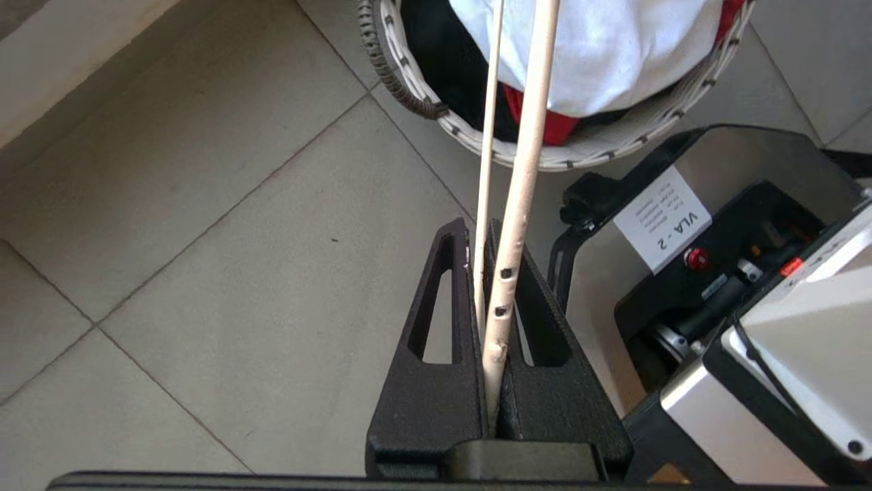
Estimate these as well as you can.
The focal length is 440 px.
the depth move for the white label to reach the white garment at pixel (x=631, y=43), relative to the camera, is closer
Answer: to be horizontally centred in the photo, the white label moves left.
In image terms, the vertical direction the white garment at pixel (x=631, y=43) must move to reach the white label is down.
